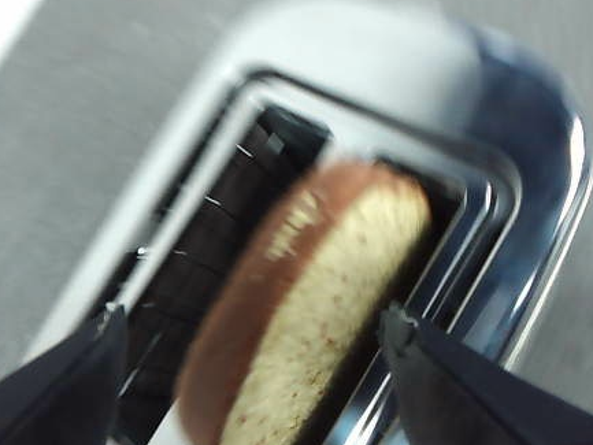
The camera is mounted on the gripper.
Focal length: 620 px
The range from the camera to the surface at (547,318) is thirty-six centimetres.
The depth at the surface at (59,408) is nine centimetres.
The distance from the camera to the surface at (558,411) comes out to nine centimetres.
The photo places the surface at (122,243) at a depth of twenty-five centimetres.
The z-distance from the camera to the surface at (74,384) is ten centimetres.
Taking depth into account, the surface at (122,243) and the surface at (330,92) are ten centimetres apart.
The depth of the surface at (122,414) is twenty-four centimetres.
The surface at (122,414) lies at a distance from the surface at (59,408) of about fifteen centimetres.
